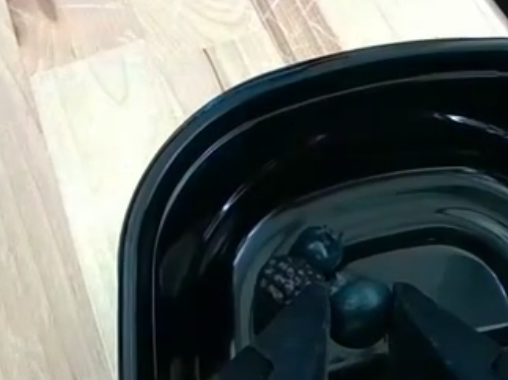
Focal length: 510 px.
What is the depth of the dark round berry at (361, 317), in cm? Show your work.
Actual size ≈ 1.4 cm
Opposite edges: (361, 277), (361, 347)
Size in the image = 347 - 277 = 70 px
Depth = focal length · actual size / size in the image = 510 · 1.4 / 70 = 10.2 cm
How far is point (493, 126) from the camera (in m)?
0.150
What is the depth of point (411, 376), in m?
0.077
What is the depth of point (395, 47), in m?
0.136
